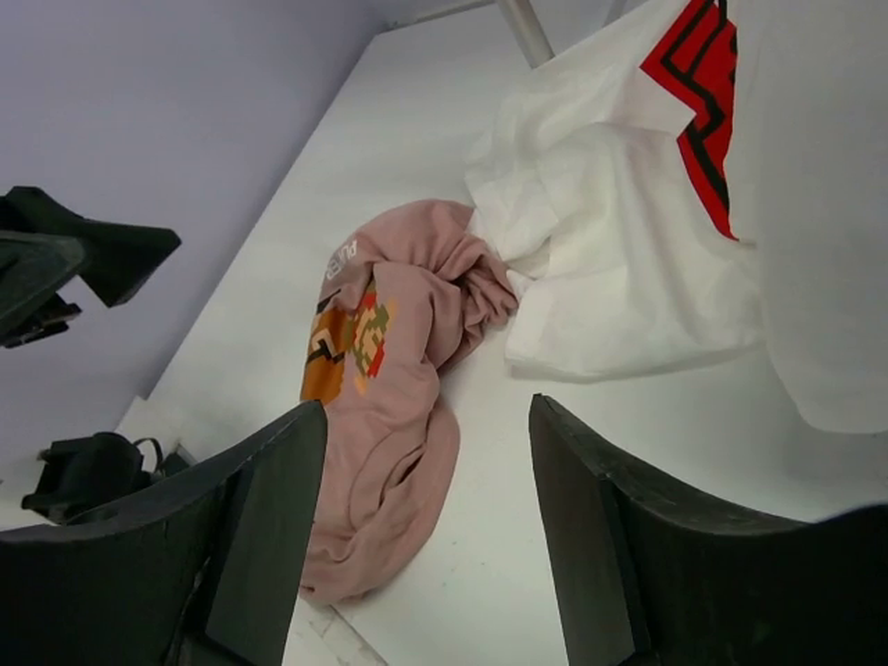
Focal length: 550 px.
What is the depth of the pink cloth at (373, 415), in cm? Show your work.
Real size ≈ 34.5 cm
Opposite edges: (308, 594), (453, 202)
Apparent size = √((453 − 308)² + (594 − 202)²) = 418 px
Distance from the camera = focal length × real size / apparent size = 550 × 34.5 / 418 = 45.4 cm
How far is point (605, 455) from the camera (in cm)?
9.8
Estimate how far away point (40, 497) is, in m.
0.483
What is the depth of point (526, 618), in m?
0.341
